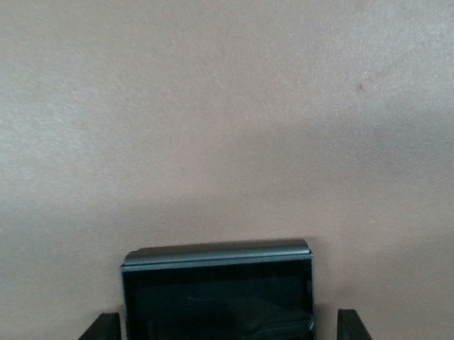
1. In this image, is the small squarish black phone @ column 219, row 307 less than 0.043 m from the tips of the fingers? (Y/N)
Y.
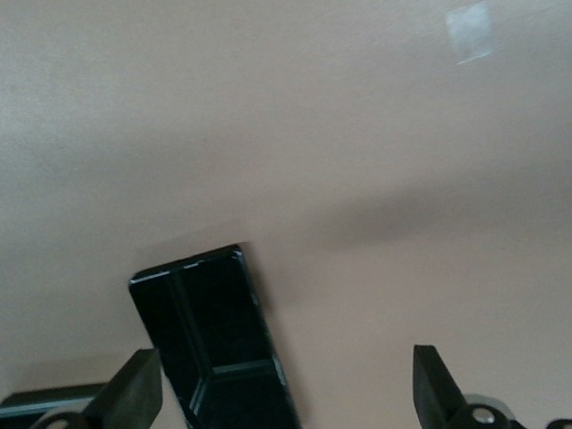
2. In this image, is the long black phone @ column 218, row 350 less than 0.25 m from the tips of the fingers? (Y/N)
Y.
